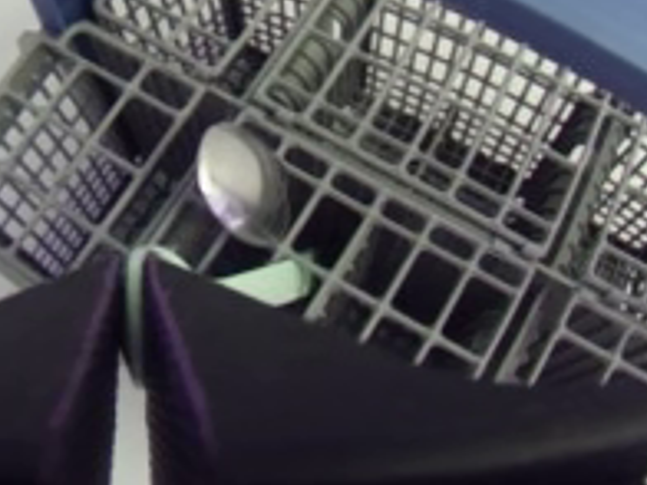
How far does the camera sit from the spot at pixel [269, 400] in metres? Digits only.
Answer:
0.058
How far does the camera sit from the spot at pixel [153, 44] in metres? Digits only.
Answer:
0.198
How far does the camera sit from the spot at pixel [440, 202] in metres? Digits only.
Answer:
0.180
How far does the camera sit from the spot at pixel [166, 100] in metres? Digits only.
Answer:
0.191
